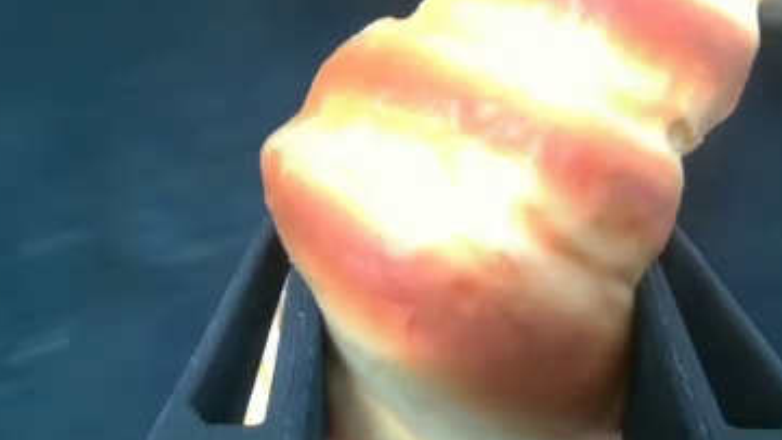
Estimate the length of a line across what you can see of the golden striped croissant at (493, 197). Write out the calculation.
True size ≈ 5.4 cm
Opposite edges: (284, 128), (656, 251)
Size in pixels = √((656 - 284)² + (251 - 128)²) = 392 px
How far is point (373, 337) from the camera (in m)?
0.09
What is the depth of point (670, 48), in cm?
9.3
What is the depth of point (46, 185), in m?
0.22
